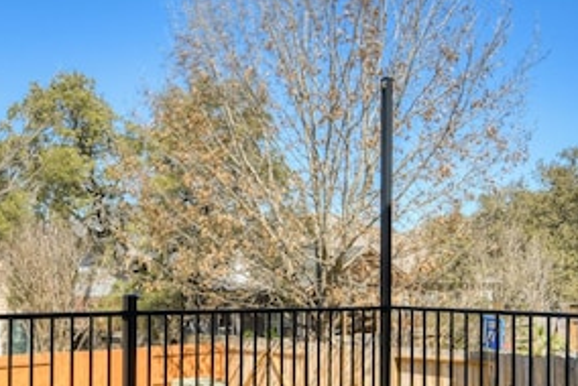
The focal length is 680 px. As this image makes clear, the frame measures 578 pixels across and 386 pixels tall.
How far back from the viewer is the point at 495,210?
13245 millimetres

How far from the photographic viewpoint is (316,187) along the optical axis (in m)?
8.58

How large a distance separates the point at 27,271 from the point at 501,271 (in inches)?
381

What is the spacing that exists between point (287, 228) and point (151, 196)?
220 cm

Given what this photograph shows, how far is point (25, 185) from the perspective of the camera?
22.7ft

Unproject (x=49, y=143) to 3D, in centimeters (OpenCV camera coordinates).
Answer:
(-537, -111, 1488)

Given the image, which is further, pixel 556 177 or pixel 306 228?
pixel 556 177

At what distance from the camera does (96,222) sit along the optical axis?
1487 centimetres

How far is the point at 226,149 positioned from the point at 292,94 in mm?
1057

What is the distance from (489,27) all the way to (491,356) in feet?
16.2

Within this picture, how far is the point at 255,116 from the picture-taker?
891 centimetres

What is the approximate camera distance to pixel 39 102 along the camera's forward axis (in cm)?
1588

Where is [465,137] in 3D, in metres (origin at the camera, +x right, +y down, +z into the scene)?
(2.16, -0.66, 8.88)

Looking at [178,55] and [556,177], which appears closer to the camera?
[178,55]

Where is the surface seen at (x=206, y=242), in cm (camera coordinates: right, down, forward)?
(-115, 69, 918)

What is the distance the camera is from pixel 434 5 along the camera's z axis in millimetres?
8891

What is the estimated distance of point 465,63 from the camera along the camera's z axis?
893 cm

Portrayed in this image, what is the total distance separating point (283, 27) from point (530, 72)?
10.2 ft

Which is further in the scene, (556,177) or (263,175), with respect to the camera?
(556,177)

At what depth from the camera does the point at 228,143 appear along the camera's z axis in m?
9.01

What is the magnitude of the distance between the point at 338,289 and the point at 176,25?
4.19 m
